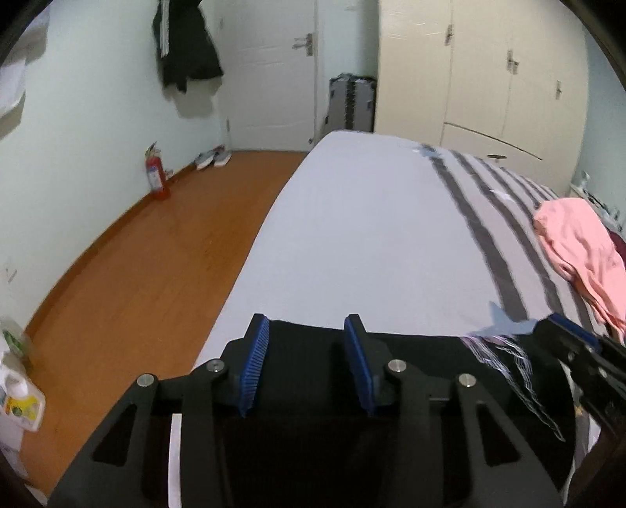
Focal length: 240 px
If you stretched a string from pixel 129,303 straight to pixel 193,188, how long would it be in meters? About 0.94 m
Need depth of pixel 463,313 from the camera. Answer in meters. About 0.16 m
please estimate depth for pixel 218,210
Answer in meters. About 1.20 m
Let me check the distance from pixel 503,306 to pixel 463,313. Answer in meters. About 0.05 m
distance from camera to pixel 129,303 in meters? About 0.74 m
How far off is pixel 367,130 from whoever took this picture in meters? About 1.23 m
